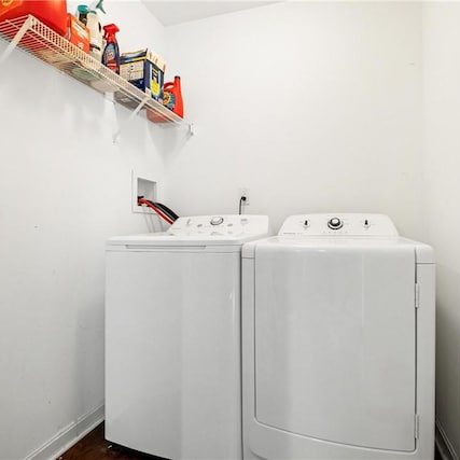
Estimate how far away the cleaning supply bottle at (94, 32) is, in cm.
127.0
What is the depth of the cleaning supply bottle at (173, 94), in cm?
191.3
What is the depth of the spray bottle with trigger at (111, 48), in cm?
142.5
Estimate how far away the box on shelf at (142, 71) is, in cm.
157.5
